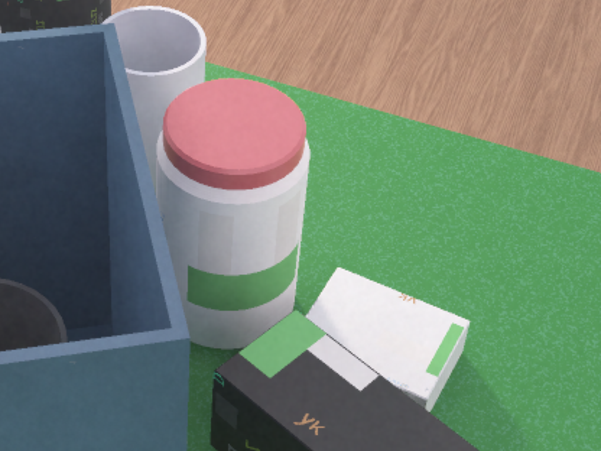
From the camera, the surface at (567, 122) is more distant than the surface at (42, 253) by 52.3 in.
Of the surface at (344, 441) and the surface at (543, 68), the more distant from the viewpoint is the surface at (543, 68).
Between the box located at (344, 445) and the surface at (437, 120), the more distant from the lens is the surface at (437, 120).
